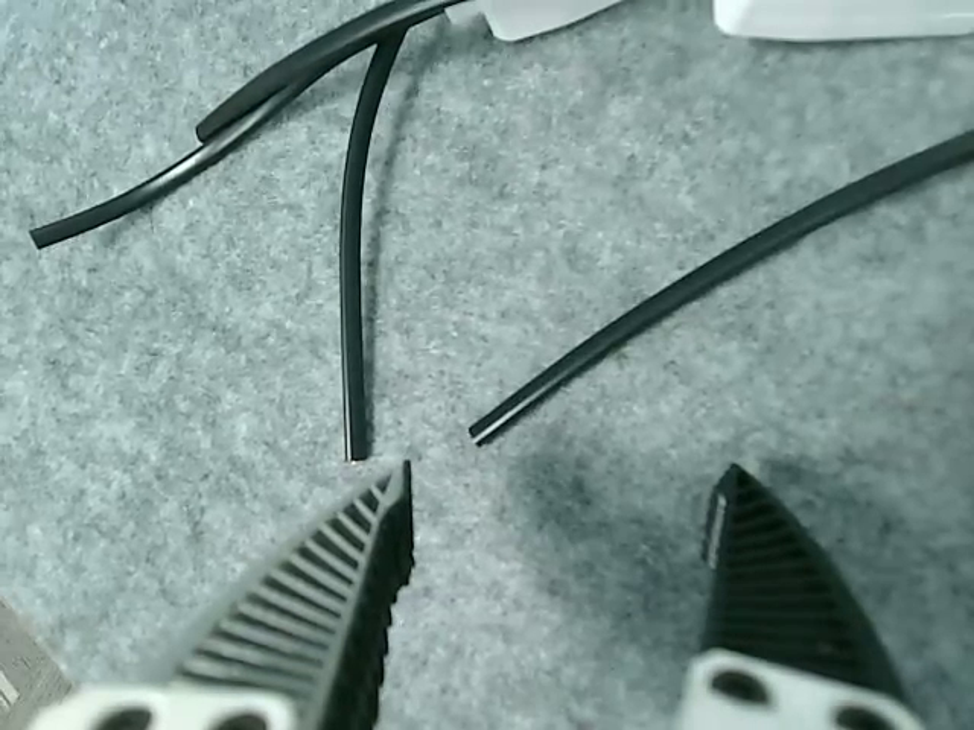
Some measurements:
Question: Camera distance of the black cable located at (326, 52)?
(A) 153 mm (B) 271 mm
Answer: (A) 153 mm

